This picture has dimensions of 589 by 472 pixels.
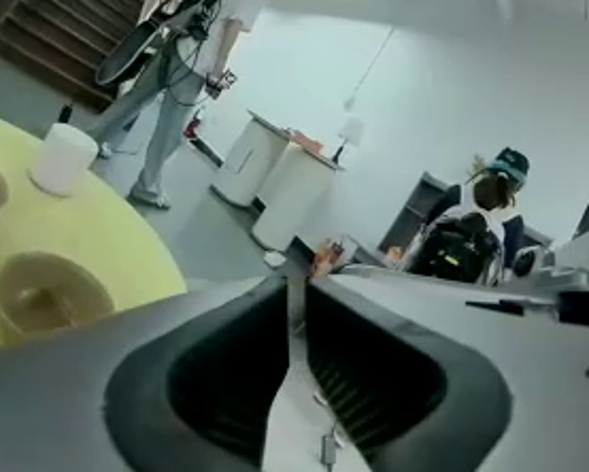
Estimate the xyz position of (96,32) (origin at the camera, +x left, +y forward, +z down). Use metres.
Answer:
(1.953, 2.355, -1.807)

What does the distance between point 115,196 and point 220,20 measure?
4.101 feet

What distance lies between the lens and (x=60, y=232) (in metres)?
0.40

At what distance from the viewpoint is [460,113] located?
1951 millimetres

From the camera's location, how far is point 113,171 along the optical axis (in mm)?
1755

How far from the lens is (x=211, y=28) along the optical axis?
133.9 centimetres

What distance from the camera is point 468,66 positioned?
1929 millimetres

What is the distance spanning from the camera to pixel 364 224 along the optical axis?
2.27m

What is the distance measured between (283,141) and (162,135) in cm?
121.2

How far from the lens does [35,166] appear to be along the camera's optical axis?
41.3 centimetres

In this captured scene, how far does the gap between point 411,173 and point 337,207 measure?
607mm

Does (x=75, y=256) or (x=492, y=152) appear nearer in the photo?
(x=75, y=256)

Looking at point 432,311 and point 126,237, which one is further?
point 126,237

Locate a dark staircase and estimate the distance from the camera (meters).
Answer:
[49, 15], 1.932 meters

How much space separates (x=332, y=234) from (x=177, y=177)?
1.25m

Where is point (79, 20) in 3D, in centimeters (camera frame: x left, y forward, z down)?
(208.4, 220.7, -186.9)

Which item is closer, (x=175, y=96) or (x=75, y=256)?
(x=75, y=256)

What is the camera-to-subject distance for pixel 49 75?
1.93m
